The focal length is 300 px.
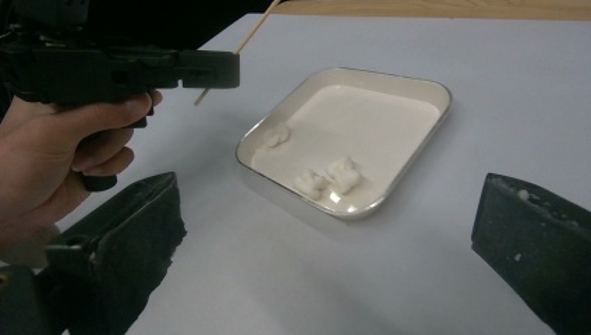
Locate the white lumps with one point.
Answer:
[346,175]

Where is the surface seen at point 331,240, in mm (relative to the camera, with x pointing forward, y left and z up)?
(208, -25, -50)

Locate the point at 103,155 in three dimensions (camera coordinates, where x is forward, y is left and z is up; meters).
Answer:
(0.215, 0.136, 0.008)

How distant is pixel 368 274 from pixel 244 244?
9.4 cm

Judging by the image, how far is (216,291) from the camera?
0.691 ft

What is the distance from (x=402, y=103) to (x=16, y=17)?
0.905ft

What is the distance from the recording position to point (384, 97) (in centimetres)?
28.9

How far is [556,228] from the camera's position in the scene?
6.3 centimetres

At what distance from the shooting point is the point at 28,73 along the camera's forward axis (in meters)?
0.168

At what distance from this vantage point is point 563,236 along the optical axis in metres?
0.062

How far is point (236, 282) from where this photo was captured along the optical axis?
21.0 cm

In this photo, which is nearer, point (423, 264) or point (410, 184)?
point (423, 264)

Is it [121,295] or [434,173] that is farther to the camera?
[434,173]

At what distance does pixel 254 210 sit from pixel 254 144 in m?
0.072

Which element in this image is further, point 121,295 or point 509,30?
point 509,30

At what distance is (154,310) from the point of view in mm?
216

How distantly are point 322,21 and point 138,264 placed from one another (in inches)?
18.37

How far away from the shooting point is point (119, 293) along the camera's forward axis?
0.202 ft
